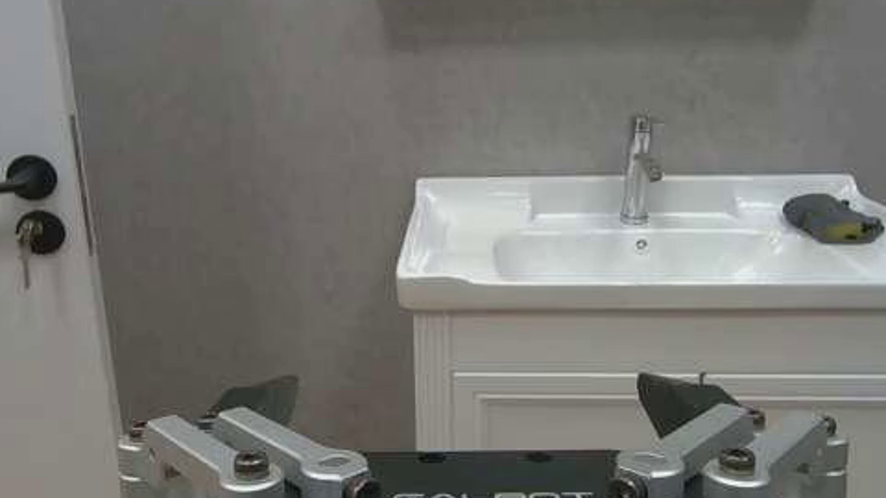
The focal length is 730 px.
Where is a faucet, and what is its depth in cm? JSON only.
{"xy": [643, 170], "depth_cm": 128.0}
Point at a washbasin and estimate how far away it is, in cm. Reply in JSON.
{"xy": [491, 244], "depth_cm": 121.6}
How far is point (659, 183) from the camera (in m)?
1.349
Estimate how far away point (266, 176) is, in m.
1.407
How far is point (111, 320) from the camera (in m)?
1.417
